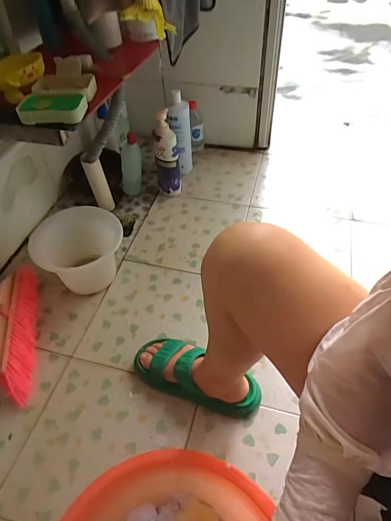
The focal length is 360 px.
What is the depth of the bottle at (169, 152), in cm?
109.9
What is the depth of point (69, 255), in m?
0.841
